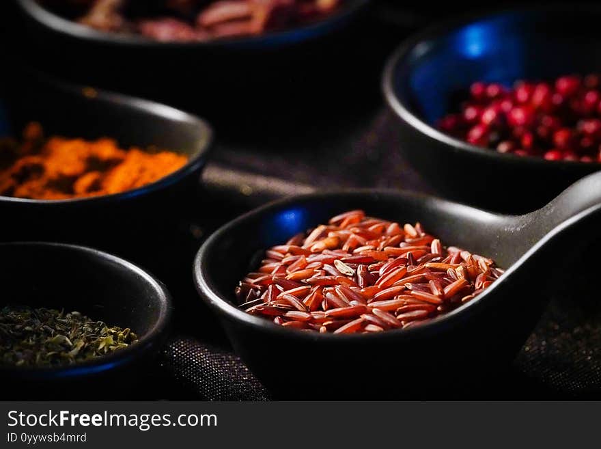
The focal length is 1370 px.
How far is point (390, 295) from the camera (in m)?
0.252
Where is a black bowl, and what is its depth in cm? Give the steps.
Pixel: (388, 352)
Opposite edges: (202, 297), (541, 311)
Size in pixels = √((541 - 202)² + (311 - 297)²) = 339 px
True size ≈ 6.1 cm
Distance from the camera = focal length · true size / size in pixels = 1370 · 6.1 / 339 = 24.7 cm
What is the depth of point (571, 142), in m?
0.313
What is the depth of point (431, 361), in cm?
24.2
